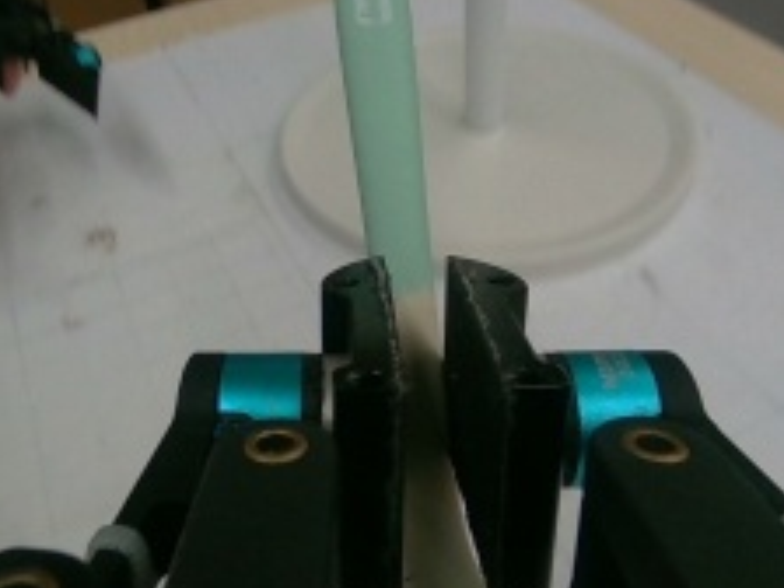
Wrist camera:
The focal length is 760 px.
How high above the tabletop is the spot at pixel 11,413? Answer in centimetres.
0.0
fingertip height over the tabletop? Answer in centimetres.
14.9
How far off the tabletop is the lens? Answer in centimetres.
23.4
